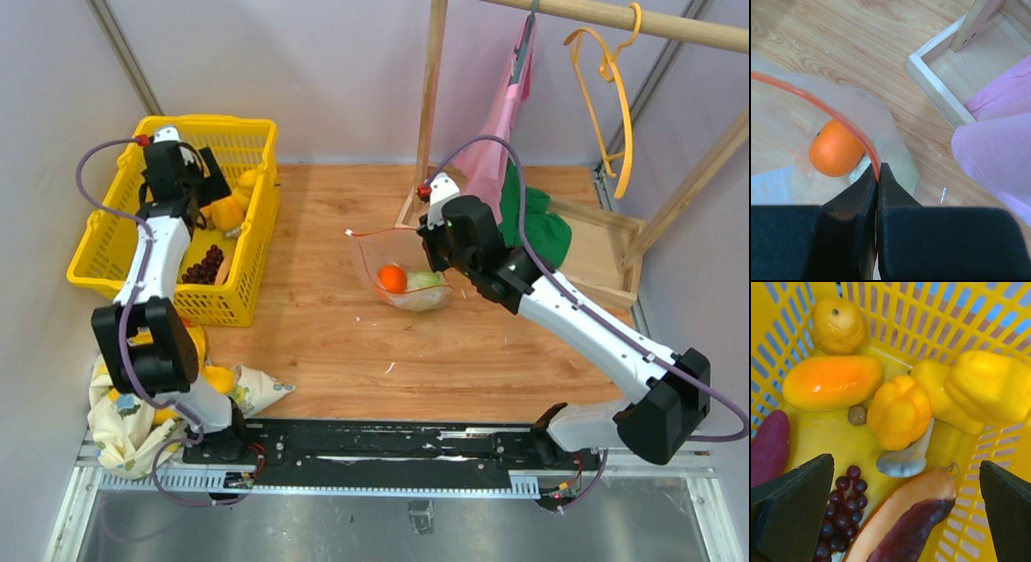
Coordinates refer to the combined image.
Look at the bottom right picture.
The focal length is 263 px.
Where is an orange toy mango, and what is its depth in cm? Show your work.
Position in the image: (832, 381)
Opposite edges: (783, 383), (880, 383)
Apparent size = 880 - 783 = 97 px
Physical size: about 11.4 cm
Distance from the camera = focal length * physical size / apparent size = 263 * 11.4 / 97 = 30.9 cm
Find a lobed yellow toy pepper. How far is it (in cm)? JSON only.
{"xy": [899, 410], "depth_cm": 27.7}
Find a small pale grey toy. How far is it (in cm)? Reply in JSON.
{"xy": [903, 460], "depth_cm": 30.8}
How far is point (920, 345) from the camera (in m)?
0.335
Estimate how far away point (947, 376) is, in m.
0.300
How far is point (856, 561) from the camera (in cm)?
29.5
